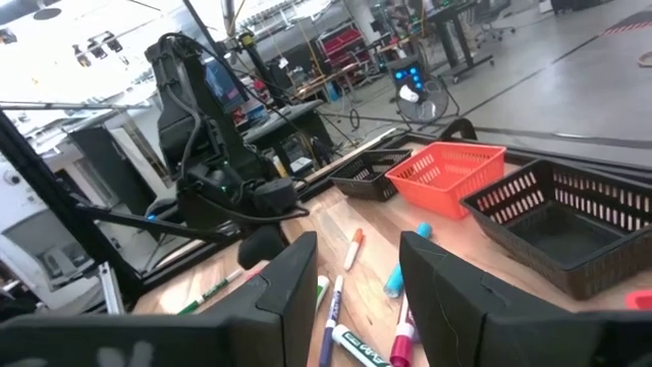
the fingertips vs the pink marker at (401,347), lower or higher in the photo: Higher.
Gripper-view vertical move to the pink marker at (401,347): Down.
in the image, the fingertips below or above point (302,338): Above.
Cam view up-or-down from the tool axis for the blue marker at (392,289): Down.
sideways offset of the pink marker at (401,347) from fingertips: Right by 0.055 metres.
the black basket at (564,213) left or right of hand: Right.
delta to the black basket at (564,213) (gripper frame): Right by 0.249 metres; down by 0.100 metres; forward by 0.229 metres.
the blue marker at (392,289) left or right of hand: Right.
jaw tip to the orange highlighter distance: 0.405 metres.
